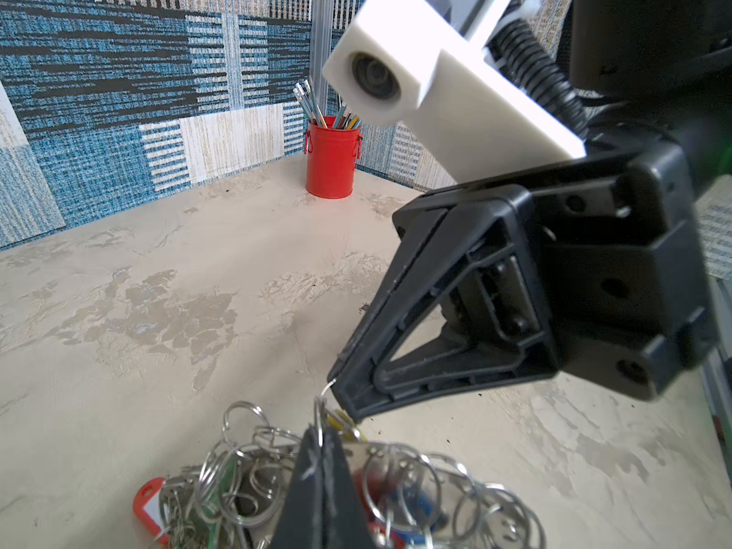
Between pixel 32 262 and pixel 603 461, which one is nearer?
pixel 603 461

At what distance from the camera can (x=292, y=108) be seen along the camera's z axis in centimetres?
69.9

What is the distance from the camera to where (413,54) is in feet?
0.298

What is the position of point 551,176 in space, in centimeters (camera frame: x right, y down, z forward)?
(6.0, -3.1, 11.2)

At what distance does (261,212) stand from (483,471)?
42.5cm

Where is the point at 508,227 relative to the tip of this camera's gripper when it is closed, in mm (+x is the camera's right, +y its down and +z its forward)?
(60, -62, 12)

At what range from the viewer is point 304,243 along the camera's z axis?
0.442 meters

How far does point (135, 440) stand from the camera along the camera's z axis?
20.9 cm

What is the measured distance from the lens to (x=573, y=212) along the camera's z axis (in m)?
0.107

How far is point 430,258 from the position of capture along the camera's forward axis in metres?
0.113

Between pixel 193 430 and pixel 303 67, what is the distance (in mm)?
725

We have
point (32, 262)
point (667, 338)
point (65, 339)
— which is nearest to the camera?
point (667, 338)

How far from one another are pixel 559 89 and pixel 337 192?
47.9cm

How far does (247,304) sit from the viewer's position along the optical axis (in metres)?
0.330

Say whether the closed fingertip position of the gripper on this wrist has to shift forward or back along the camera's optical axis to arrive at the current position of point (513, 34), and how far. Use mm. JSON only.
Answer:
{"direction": "forward", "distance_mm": 17}

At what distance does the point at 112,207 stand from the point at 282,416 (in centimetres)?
44.6

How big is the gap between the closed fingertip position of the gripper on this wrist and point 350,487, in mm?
27

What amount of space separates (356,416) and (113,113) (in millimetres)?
541

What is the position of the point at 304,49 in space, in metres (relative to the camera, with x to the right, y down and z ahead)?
(-0.141, -0.474, 0.664)

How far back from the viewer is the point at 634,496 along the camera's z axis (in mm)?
264

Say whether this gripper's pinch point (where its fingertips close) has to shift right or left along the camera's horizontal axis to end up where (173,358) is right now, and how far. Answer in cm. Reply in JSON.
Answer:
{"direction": "left", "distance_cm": 16.3}

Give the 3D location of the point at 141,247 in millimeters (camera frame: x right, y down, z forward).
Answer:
(-303, -34, 371)

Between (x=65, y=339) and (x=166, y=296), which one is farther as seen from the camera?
(x=166, y=296)

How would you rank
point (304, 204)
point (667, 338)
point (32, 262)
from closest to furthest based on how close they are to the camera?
point (667, 338)
point (32, 262)
point (304, 204)

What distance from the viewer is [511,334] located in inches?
4.80

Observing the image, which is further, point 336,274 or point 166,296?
point 336,274
